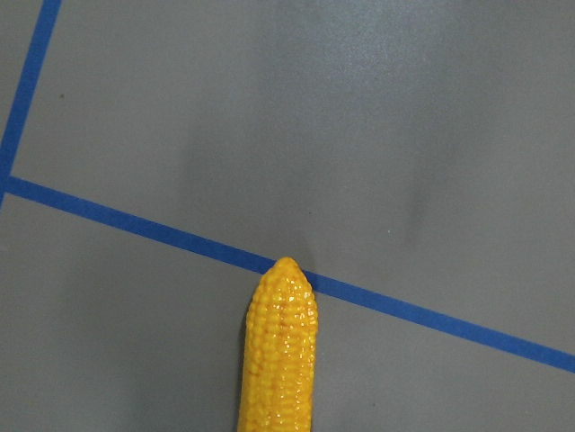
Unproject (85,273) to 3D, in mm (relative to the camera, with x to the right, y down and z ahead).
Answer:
(-114, 33, 234)

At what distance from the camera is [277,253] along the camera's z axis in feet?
0.766

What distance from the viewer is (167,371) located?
23.7 cm

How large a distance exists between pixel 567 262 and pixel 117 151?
26.1cm

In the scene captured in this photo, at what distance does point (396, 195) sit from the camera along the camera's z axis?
23.2 centimetres

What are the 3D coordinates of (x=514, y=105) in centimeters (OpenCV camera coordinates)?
(12.6, -6.0, 22.9)

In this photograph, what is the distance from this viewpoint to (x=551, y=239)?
0.765 feet

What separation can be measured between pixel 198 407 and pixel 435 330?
0.143 m

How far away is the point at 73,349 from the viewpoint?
23.7 cm

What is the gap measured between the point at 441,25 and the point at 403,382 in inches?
7.90

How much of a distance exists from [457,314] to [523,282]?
0.135 ft

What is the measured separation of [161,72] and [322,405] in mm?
209

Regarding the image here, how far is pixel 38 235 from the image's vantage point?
0.764 feet

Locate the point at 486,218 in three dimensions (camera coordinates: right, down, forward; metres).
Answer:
(0.112, 0.002, 0.233)

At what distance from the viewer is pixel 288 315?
203 mm

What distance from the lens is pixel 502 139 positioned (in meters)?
0.230

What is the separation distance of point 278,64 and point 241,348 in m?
0.161

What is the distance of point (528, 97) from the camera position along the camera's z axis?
22.9cm
